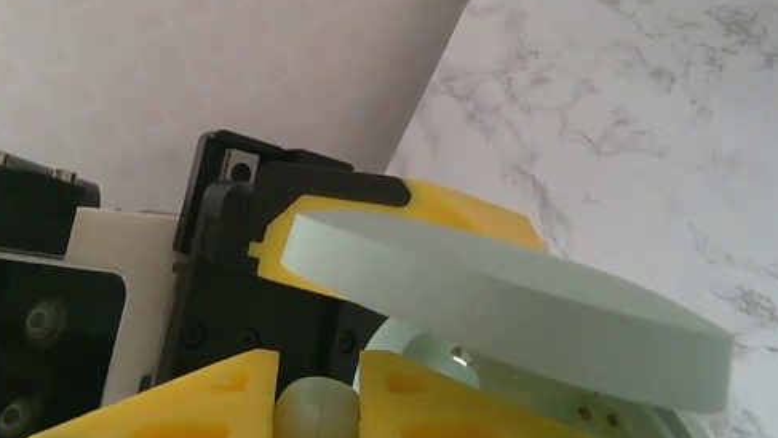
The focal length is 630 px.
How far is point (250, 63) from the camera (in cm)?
69.8
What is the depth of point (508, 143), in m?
0.567
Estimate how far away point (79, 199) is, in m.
0.140
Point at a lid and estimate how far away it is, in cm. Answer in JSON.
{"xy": [556, 318], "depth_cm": 5.9}
